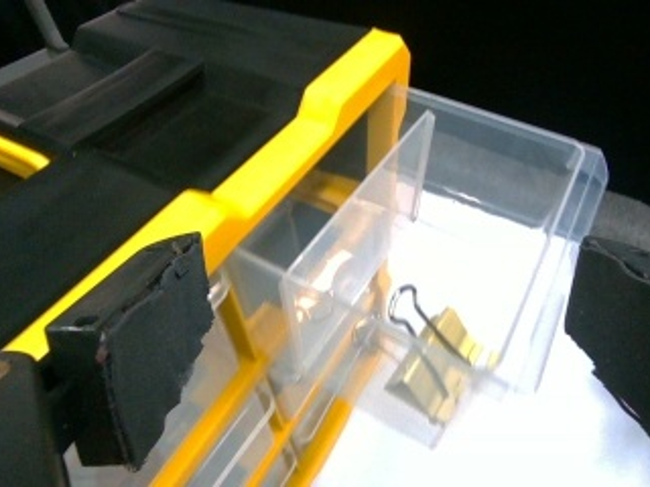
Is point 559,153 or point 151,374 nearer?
point 151,374

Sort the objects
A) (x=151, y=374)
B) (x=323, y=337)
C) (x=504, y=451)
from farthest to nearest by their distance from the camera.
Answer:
(x=504, y=451)
(x=323, y=337)
(x=151, y=374)

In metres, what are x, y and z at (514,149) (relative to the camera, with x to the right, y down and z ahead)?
(0.085, -0.042, 0.192)

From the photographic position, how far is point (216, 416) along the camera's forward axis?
0.190 metres

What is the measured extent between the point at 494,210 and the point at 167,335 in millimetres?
183

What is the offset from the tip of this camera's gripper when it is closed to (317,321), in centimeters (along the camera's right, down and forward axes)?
(-1.8, 1.9, 3.6)

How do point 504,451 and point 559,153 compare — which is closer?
point 559,153

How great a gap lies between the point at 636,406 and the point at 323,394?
251mm

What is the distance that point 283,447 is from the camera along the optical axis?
0.280 meters

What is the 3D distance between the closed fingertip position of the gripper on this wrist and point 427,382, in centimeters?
4.5

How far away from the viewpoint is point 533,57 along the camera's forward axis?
116.5 centimetres

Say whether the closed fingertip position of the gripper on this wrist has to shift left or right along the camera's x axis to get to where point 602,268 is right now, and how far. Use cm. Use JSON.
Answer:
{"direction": "right", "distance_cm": 3.8}

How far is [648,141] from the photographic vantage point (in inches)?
44.97

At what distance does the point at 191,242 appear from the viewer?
90mm

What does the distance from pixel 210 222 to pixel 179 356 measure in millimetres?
52

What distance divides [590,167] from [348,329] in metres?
0.119

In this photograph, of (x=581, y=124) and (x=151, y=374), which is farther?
(x=581, y=124)

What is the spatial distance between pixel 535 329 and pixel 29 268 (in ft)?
0.462

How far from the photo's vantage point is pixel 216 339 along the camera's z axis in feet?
0.582

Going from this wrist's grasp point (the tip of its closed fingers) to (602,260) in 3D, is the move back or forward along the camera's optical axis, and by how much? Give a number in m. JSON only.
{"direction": "back", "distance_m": 0.032}

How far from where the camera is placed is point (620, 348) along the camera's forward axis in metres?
0.077

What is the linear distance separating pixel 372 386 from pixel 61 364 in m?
0.119

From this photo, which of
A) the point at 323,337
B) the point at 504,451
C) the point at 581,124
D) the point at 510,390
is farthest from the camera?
the point at 581,124

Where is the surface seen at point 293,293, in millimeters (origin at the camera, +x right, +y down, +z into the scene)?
(-10, 16, 142)

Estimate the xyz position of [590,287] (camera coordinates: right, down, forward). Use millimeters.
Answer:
(53, 9, 85)

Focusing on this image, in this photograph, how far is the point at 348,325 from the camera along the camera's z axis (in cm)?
13.9

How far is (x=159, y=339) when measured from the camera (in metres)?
0.077
